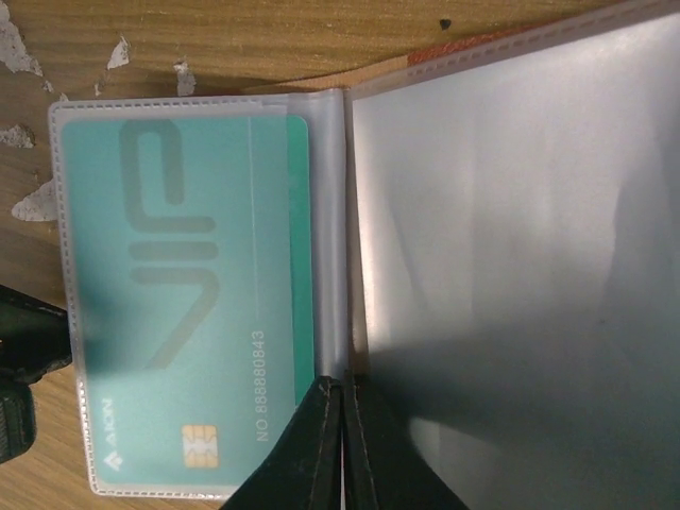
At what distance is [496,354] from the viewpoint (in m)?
0.08

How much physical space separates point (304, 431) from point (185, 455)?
52 mm

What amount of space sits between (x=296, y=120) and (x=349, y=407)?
58 millimetres

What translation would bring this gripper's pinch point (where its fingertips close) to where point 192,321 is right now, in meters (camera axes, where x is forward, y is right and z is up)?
(0.002, -0.035, 0.018)

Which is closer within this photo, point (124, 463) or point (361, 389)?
point (361, 389)

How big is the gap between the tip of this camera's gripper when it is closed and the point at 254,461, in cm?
2.7

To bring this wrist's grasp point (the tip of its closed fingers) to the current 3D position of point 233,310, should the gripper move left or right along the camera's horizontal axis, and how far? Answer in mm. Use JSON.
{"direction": "left", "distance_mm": 25}

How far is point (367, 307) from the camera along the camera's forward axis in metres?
0.09

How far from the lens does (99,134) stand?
0.10 metres

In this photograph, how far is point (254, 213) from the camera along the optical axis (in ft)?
0.30

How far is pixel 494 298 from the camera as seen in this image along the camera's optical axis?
0.08m

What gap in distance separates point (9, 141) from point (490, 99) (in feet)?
0.48

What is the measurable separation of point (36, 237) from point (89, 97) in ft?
0.16

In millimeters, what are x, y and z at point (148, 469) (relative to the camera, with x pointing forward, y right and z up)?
(104, -49, -54)

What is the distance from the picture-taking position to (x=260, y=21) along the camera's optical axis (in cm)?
9.7

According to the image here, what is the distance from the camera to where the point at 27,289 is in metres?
0.14

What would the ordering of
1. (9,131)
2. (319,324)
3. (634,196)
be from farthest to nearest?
(9,131), (319,324), (634,196)

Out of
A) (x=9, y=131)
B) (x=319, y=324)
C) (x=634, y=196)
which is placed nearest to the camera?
(x=634, y=196)

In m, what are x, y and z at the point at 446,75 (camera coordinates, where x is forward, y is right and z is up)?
(0.082, 0.021, 0.036)

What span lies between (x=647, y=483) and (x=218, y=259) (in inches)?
3.82

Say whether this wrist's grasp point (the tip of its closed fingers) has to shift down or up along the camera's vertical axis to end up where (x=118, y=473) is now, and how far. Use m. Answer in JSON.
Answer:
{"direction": "down", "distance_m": 0.023}

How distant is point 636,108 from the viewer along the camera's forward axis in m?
0.07

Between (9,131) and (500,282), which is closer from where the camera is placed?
(500,282)

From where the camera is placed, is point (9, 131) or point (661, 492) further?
point (9, 131)

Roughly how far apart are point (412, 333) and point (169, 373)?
0.06 meters

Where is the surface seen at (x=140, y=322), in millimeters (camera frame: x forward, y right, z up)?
(100, -49, -16)

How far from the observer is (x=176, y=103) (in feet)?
0.31
